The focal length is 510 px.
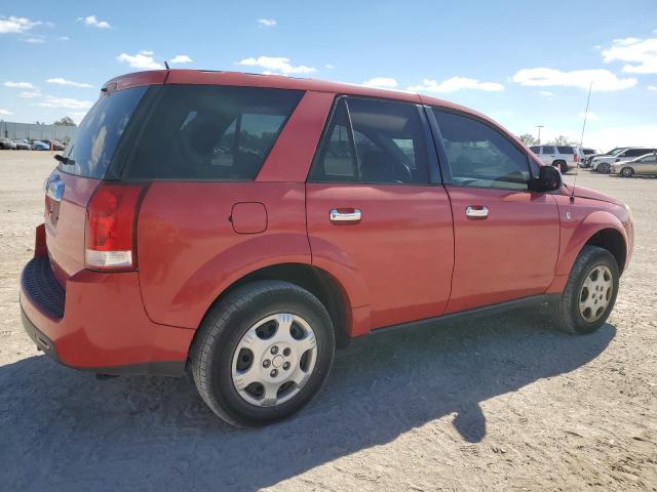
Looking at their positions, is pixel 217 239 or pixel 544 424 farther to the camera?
pixel 544 424

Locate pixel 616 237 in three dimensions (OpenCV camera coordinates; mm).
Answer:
(2508, -76, 4402)

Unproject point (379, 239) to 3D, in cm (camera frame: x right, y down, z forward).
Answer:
(29, -4, 291)

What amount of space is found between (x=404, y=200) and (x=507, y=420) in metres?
1.39

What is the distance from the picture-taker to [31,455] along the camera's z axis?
95.3 inches

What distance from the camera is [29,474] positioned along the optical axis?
2291 mm

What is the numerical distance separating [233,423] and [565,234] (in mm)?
2840

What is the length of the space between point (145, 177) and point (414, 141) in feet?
5.69

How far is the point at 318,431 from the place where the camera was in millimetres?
2721

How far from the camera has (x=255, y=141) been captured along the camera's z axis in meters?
2.67

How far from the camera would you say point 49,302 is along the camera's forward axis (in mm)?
2559

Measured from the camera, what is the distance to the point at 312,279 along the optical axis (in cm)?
296

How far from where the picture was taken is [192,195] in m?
2.37

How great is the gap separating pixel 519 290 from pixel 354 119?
1849 millimetres

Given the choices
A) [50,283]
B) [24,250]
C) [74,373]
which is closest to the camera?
[50,283]

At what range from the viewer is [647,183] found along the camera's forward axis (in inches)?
1008

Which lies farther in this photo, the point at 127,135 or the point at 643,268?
the point at 643,268

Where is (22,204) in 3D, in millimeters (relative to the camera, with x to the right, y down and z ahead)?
(-6161, -836, 10164)

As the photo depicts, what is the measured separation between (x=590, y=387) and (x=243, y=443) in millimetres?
2254

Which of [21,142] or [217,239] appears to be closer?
[217,239]

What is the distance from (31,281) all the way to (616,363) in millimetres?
3930

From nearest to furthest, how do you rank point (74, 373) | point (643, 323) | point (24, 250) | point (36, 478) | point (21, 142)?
point (36, 478) < point (74, 373) < point (643, 323) < point (24, 250) < point (21, 142)

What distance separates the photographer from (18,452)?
96.1 inches
